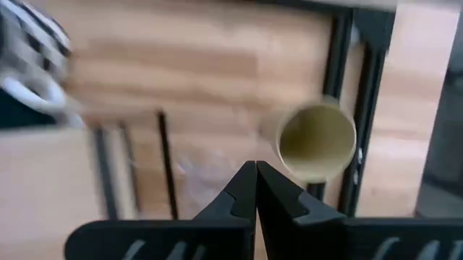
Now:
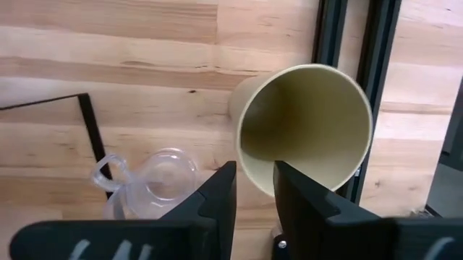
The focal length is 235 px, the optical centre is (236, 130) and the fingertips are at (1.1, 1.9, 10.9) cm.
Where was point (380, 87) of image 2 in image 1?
[372, 115]
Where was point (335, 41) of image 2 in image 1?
[338, 82]
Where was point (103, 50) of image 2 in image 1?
[178, 81]
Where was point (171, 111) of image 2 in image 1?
[221, 126]
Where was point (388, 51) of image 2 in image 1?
[377, 92]
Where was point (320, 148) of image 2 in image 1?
[323, 159]
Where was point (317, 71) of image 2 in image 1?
[322, 108]
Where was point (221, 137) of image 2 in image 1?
[256, 147]
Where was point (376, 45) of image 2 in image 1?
[368, 87]
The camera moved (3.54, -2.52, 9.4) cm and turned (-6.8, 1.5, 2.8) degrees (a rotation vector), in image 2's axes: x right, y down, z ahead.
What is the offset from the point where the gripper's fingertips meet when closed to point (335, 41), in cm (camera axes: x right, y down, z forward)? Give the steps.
Match in image 1: (338, 82)
Lens distortion: small
Without the rotation = (338, 82) rotated by (6.8, -1.5, -2.8) degrees = (331, 48)
Parallax in y = 48 - 41 = 7 px, too small to triangulate
Estimated depth: about 23.4 cm
Right of the camera = (x - centre x) * depth / focal length = (335 - 236) * 23.4 / 235 = 9.9 cm
Down from the camera = (y - centre y) * depth / focal length = (41 - 130) * 23.4 / 235 = -8.9 cm
From the fingertips = (right, down, depth) - fingertips = (9.9, -8.9, 23.4) - (1.1, 1.9, 10.9) = (8.8, -10.8, 12.5) cm
Between the fingers? no
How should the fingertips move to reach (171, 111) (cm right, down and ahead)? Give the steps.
Match in image 1: (221, 126)
Lens distortion: small
Without the rotation = (221, 126) rotated by (6.8, -1.5, -2.8) degrees = (214, 99)
Parallax in x = 214 - 171 = 43 px
Pixels from centre = 214 - 236 = -22 px
Depth = (focal length * move right - pixels from centre * move ahead) / parallax = (235 * 3.54 - (-22) * 9.4) / 43 = (831.9 - (-206.8)) / 43 = 1038.7 / 43 = 24.2 cm
Right of the camera = (x - centre x) * depth / focal length = (171 - 236) * 24.2 / 235 = -6.7 cm
Down from the camera = (y - centre y) * depth / focal length = (111 - 130) * 24.2 / 235 = -2.0 cm
From the fingertips = (right, down, depth) - fingertips = (-6.7, -2.0, 24.2) - (1.1, 1.9, 10.9) = (-7.8, -3.9, 13.3) cm
Between the fingers? no
